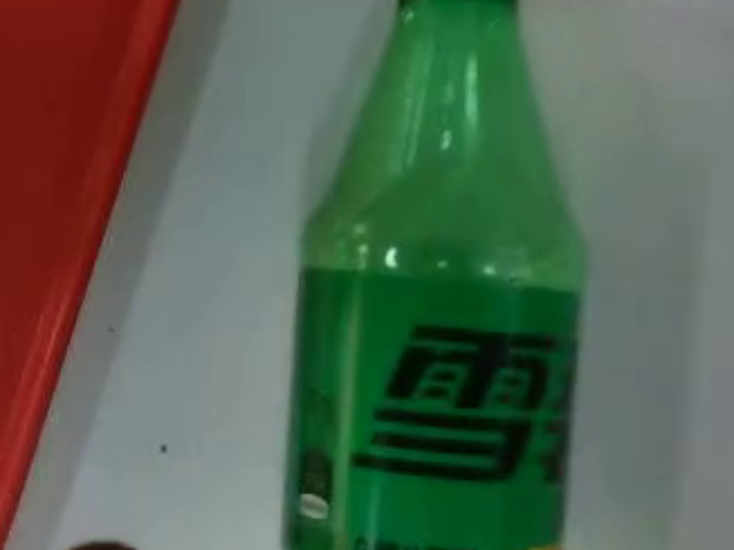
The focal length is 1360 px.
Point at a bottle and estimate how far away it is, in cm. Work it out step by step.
Location: (441, 281)
Opposite edges: (300, 317), (575, 340)
Size in pixels = sqrt((575 - 300)^2 + (340 - 317)^2) = 276 px
Real size ≈ 5.6 cm
Distance = focal length * real size / size in pixels = 1360 * 5.6 / 276 = 27.6 cm
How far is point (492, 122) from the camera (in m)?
0.270
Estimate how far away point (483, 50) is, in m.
0.276
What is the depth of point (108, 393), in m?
0.326
